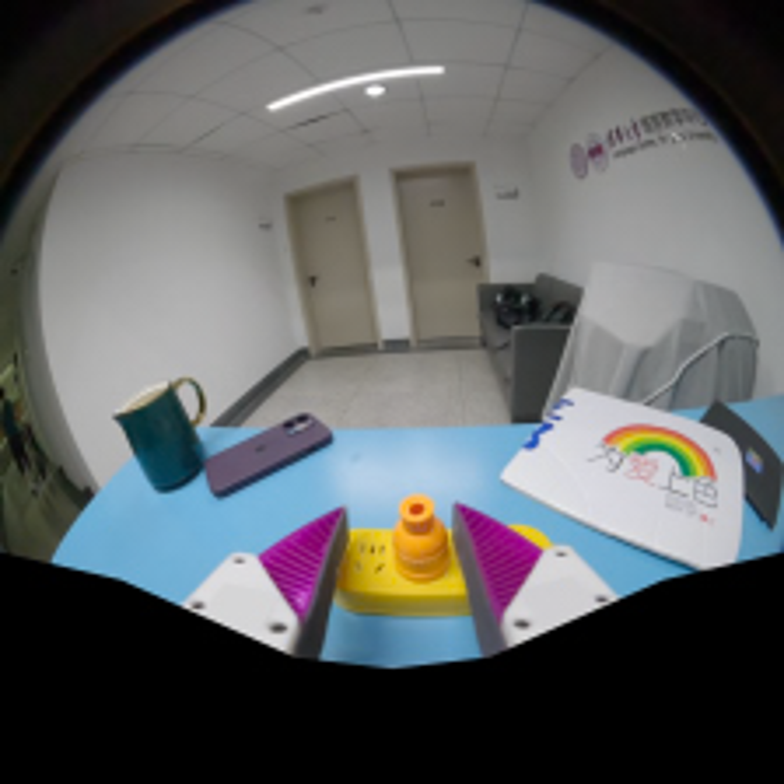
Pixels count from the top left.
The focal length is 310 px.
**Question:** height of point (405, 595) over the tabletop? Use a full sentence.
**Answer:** Measured up from the tabletop, point (405, 595) is at 32 mm.

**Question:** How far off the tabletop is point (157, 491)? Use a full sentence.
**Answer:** Point (157, 491) is 0 mm above the tabletop.

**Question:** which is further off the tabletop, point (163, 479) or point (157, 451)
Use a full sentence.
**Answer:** The one that's higher is point (157, 451).

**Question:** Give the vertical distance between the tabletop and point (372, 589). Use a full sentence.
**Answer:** Point (372, 589) is 35 mm above the tabletop.

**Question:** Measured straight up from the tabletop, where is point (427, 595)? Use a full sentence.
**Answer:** Measured up from the tabletop, point (427, 595) is at 32 mm.

